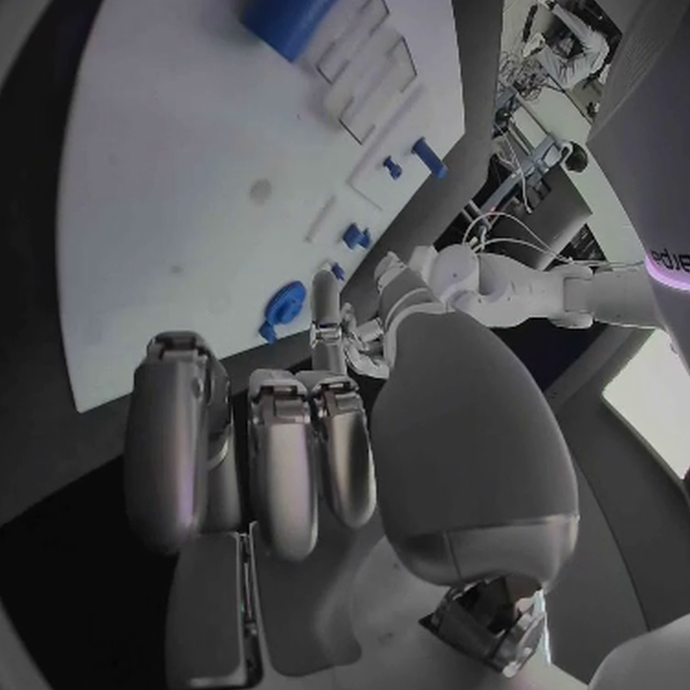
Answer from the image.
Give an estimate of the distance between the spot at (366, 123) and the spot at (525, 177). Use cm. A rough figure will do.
157 cm
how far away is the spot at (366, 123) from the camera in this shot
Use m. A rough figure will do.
0.16 m
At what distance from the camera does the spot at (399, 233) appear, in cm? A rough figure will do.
43 cm
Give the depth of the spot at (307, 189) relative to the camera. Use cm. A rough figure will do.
20 cm
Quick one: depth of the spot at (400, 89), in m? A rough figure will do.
0.15 m
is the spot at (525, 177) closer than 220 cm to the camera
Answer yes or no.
yes
